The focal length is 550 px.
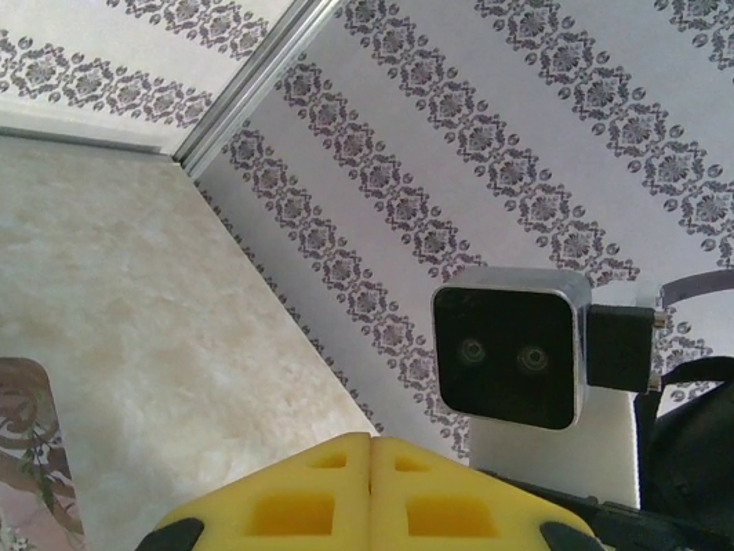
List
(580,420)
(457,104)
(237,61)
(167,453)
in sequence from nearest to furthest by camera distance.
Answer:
(580,420)
(167,453)
(457,104)
(237,61)

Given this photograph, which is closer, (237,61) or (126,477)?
(126,477)

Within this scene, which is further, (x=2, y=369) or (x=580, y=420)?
(x=2, y=369)

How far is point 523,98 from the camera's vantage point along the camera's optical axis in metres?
0.664

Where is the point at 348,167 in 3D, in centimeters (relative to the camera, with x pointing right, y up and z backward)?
(-2.6, 15.3, -76.7)

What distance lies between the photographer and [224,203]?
2.805 ft

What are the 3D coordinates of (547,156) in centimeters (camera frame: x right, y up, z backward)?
(22.1, 14.6, -66.2)

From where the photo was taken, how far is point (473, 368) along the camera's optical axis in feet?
0.509

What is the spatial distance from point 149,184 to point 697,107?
668 mm

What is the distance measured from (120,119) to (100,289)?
28.8cm

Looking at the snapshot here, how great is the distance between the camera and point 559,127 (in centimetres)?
65.2

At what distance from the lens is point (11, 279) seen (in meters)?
0.464

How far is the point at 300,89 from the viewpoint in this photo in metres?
0.782

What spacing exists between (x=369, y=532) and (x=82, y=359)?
471 mm

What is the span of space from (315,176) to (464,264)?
252 millimetres

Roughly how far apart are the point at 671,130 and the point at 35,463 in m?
0.667

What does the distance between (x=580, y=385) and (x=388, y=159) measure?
2.060 feet

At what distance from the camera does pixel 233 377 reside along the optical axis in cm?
58.7

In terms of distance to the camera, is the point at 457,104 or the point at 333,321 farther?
the point at 333,321

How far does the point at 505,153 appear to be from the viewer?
0.681 metres

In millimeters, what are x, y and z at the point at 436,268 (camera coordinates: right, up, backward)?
(94, 10, -733)

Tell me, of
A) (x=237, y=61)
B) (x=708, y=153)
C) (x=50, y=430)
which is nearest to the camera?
(x=50, y=430)

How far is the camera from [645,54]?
60.8cm
